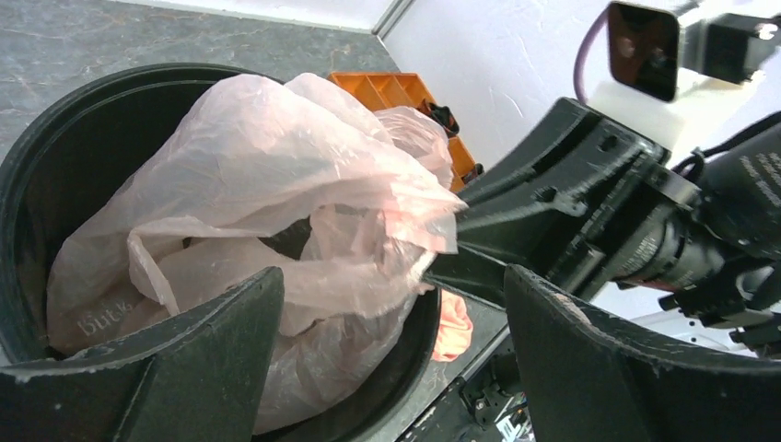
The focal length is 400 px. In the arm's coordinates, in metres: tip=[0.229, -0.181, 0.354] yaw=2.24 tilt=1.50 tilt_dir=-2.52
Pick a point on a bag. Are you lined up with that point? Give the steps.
Bag: pixel (267, 157)
Going straight down, the gripper lands at: (363, 290)
Gap right in the image ~ -0.049 m
Gap up in the image ~ 0.049 m
Image right, in the arm's axes = (cos(yaw), sin(yaw)) = (cos(2.24), sin(2.24)) = (-0.620, 0.784)
Image up, in the arm's axes = (-sin(yaw), cos(yaw)) = (-0.784, -0.620)
Move = gap right * image right + gap up * image up = -0.049 * (-0.620, 0.784) + 0.049 * (-0.784, -0.620) = (-0.008, -0.069) m
Target = tip + move = (0.229, -0.181) + (-0.008, -0.069) = (0.221, -0.250) m
Distance to move = sqrt((-0.008)**2 + (-0.069)**2) = 0.069 m
Lined up (within 0.02 m)? 0.069 >= 0.02, so no
